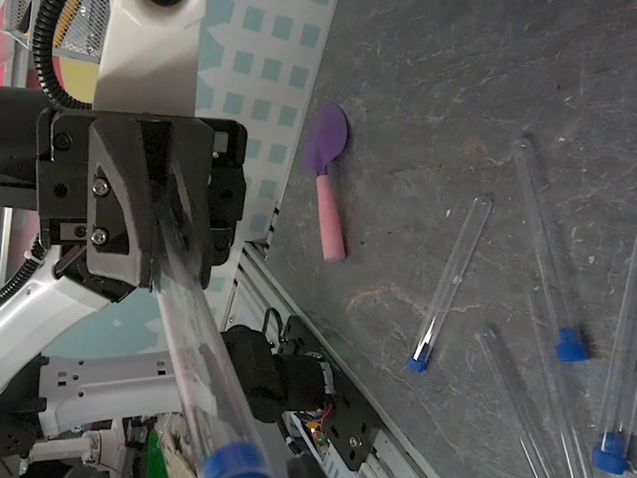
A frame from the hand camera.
checking depth order, point (514, 322) or point (338, 212) nearer the camera?
point (514, 322)
What is the distance between the camera and point (622, 371)? (in millimetres)
366 mm
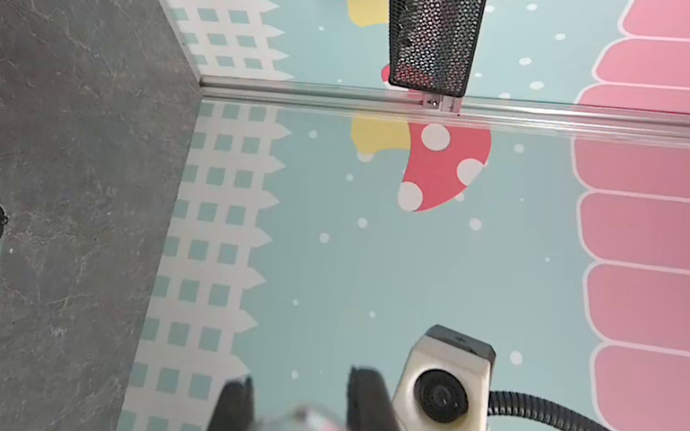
checking depth order, point (6, 183) or point (169, 163) nearer the camera?
point (6, 183)
What is the distance between the camera and point (658, 369)? (in millimetres)
835 mm
